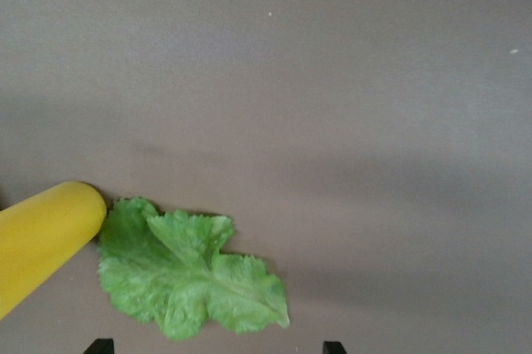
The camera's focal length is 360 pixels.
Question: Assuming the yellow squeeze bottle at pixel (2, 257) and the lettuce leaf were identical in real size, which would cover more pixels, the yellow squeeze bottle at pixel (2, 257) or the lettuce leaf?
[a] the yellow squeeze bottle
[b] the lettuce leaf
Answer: a

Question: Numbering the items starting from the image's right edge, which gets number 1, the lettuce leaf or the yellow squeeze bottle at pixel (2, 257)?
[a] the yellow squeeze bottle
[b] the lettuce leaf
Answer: b

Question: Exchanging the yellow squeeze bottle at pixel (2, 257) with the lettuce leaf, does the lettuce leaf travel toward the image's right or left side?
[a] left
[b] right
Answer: a

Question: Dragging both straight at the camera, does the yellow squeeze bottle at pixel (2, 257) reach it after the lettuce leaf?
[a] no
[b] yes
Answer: a

